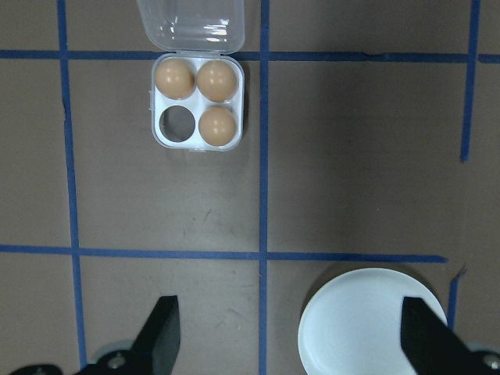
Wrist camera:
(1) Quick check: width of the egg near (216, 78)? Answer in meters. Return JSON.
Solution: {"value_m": 0.040}
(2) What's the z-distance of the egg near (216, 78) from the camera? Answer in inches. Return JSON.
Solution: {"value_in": 15.0}
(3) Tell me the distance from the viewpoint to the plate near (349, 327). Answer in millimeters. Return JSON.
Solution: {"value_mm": 446}
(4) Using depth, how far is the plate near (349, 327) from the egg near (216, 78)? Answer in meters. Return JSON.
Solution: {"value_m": 0.335}
